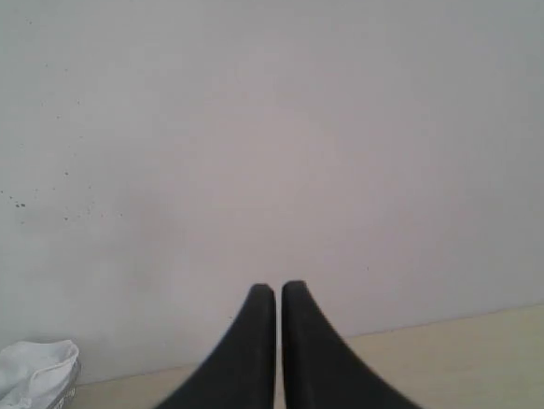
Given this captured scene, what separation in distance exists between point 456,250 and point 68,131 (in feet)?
1.848

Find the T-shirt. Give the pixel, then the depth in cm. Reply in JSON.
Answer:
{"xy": [22, 370], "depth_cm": 73.7}

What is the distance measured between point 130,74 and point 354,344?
0.488m

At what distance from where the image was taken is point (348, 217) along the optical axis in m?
0.633

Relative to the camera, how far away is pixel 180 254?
2.256 feet

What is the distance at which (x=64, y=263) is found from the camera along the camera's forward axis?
0.722 meters

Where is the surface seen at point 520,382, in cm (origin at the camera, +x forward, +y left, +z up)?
(50.3, -26.8, -19.2)

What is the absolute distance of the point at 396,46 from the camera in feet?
1.828

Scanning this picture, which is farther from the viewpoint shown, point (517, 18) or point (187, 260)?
point (187, 260)

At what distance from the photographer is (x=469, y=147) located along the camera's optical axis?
0.582 meters

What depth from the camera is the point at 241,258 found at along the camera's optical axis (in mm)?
675

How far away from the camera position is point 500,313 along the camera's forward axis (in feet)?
2.092

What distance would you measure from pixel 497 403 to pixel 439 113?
0.334 meters

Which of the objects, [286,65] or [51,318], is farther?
[51,318]

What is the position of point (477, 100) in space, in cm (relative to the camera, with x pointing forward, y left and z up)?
(56.3, -25.2, 12.8)

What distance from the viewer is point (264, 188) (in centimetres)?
63.8

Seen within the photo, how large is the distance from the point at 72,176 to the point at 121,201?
0.262 ft
